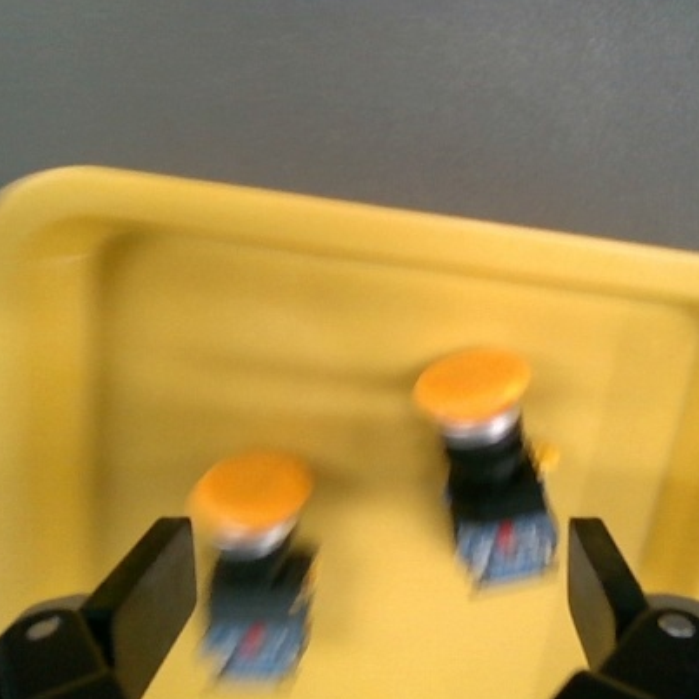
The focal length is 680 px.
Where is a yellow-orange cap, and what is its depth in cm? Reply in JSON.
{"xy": [470, 386], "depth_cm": 22.5}
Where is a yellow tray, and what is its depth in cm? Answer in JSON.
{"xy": [157, 326], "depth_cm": 23.4}
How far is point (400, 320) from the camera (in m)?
0.239
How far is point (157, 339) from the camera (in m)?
0.236
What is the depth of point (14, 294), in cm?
20.0
